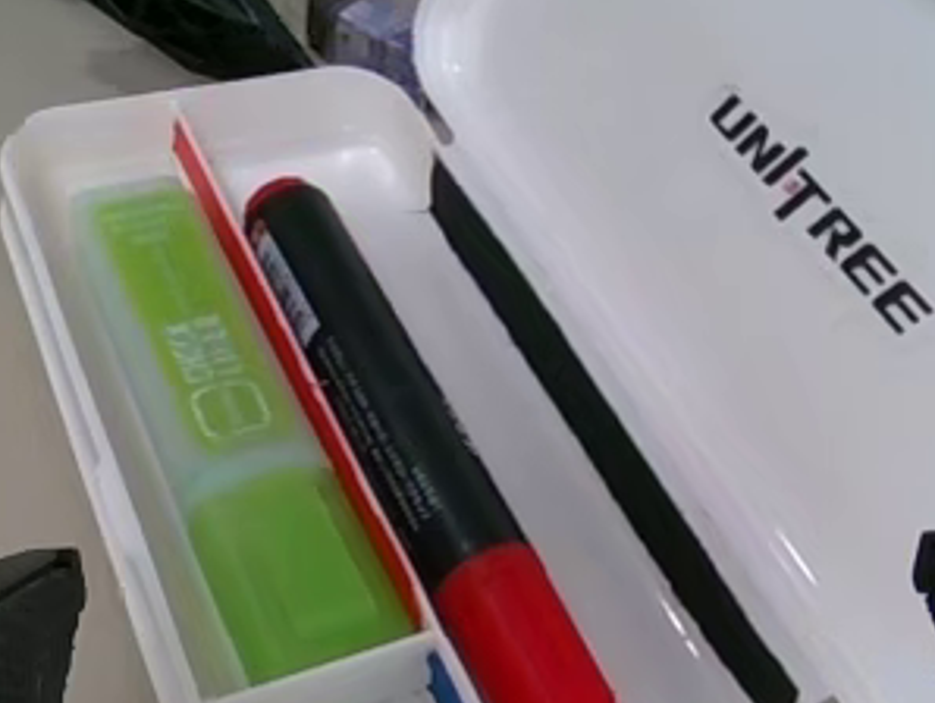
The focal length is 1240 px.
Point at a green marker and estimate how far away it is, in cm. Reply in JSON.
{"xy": [296, 582], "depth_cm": 18.3}
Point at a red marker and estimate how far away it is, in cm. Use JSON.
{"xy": [494, 594], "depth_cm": 18.5}
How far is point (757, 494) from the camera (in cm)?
19.7
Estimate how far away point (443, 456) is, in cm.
19.9
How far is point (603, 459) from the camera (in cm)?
21.4
